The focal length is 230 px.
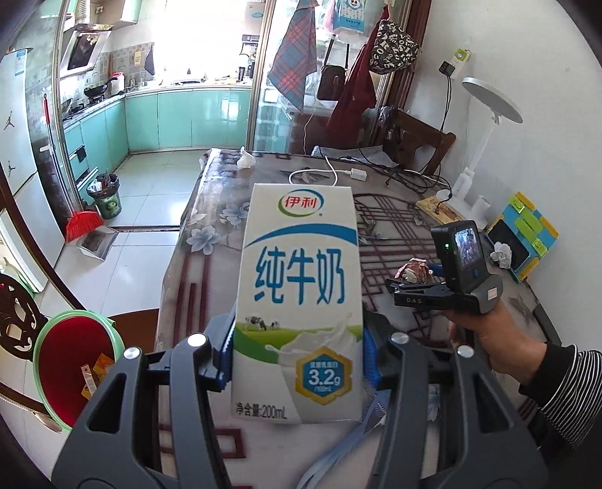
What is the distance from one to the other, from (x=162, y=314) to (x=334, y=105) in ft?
3.78

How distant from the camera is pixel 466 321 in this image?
0.21 m

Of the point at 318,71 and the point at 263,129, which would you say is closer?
the point at 318,71

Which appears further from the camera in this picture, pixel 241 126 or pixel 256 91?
pixel 241 126

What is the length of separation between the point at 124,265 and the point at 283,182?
1.19 meters

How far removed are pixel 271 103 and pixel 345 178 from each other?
687 mm

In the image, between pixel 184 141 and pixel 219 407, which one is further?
pixel 184 141

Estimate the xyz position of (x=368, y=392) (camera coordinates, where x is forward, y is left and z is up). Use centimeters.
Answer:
(22.3, -8.3, -18.8)

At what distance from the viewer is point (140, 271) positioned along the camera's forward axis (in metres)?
1.10

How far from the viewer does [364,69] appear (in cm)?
84.6

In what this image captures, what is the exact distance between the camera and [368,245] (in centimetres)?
42.9

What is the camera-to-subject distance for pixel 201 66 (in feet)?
6.65

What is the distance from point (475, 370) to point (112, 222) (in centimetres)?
192.9

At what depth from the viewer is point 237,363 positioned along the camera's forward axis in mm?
78

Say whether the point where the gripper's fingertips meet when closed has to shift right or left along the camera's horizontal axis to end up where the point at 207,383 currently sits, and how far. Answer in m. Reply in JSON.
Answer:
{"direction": "left", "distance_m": 0.031}

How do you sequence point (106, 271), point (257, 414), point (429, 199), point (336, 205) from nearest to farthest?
point (257, 414), point (336, 205), point (429, 199), point (106, 271)

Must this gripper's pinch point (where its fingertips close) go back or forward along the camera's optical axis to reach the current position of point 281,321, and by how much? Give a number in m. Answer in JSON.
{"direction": "back", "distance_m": 0.045}

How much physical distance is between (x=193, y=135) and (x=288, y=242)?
8.826 feet

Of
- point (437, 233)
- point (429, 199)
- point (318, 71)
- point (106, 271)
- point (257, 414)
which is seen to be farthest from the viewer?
point (106, 271)

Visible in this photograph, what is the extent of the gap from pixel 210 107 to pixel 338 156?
1858 millimetres

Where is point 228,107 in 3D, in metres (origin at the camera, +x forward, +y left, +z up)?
(2.124, 0.769, 1.379)

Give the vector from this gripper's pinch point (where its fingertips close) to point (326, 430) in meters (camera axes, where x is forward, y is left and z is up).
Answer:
(0.054, -0.028, -0.175)

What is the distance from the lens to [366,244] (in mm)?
429

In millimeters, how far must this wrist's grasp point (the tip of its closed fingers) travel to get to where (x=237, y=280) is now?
210

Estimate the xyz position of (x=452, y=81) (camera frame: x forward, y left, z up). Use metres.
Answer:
(0.654, -0.644, 0.653)

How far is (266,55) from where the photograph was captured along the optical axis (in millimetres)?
823

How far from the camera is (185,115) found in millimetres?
2047
